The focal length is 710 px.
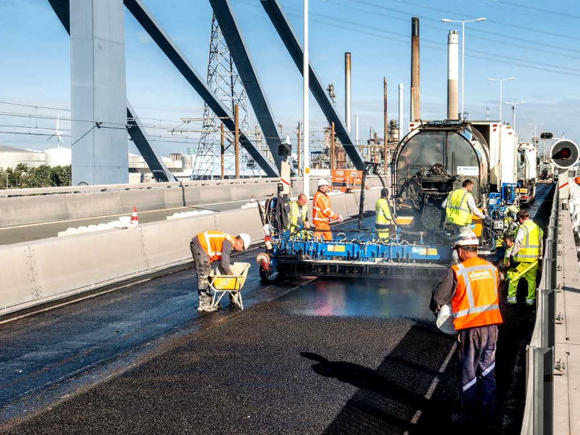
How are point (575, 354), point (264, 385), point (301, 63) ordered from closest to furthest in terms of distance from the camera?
point (575, 354) < point (264, 385) < point (301, 63)

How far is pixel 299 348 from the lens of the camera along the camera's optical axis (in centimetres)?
856

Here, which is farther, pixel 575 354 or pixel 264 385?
pixel 264 385

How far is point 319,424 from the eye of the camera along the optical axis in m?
6.08

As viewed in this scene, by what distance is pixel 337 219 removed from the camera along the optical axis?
15.0m

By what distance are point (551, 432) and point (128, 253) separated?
1145 cm

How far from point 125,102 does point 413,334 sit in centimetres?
2217

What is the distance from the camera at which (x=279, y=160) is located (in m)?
59.0

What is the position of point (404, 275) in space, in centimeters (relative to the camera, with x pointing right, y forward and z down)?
(201, 1242, 102)

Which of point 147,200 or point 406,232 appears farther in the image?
point 147,200

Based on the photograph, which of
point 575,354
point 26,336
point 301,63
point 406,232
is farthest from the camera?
point 301,63

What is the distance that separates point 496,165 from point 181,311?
11.3 meters

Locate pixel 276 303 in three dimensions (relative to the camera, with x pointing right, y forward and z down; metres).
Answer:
(-0.21, 11.38, 1.38)

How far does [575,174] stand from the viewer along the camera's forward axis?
67173 mm

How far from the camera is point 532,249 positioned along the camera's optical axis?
35.2ft

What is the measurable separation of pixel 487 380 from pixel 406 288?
269 inches

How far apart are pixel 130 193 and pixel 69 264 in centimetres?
1854

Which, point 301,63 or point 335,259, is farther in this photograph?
point 301,63

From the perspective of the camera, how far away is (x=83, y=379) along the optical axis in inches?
293

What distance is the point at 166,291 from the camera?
12.4m

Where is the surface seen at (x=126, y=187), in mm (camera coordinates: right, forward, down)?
(-6894, 30086, -1277)

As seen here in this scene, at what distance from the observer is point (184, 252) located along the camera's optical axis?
645 inches

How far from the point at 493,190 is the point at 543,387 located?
14754 mm
